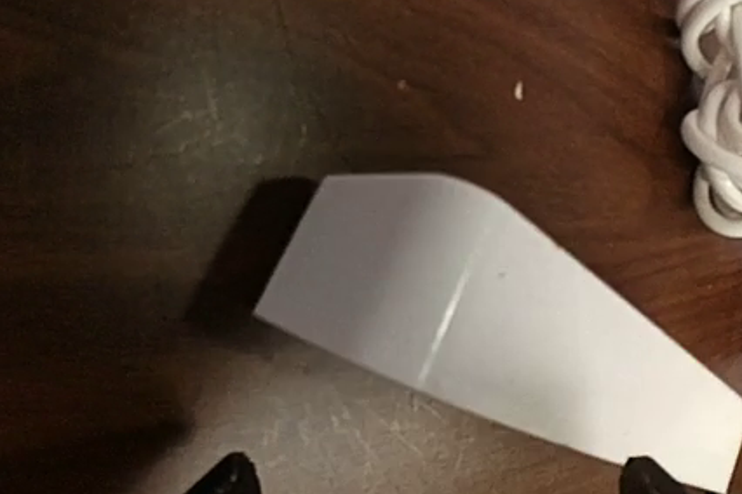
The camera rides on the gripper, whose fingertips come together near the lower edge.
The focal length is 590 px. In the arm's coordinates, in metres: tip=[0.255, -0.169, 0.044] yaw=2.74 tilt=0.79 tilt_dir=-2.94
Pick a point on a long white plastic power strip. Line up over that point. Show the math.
Long white plastic power strip: pixel (505, 333)
Spot straight below the gripper: (329, 420)
Error right in the picture ≈ 0.002 m
Error up in the picture ≈ 0.031 m
Picture right, in the arm's axes = (cos(yaw), sin(yaw)) = (cos(2.74), sin(2.74)) = (-0.920, 0.391)
Picture up, in the arm's axes = (-sin(yaw), cos(yaw)) = (-0.391, -0.920)
Move = error right * picture right + error up * picture up = 0.002 * (-0.920, 0.391) + 0.031 * (-0.391, -0.920) = (-0.014, -0.028) m
New position = tip + move = (0.255, -0.169) + (-0.014, -0.028) = (0.241, -0.197) m
Distance to move = sqrt((-0.014)^2 + (-0.028)^2) = 0.031 m
Lined up already (within 0.02 m)? 0.031 >= 0.02, so no
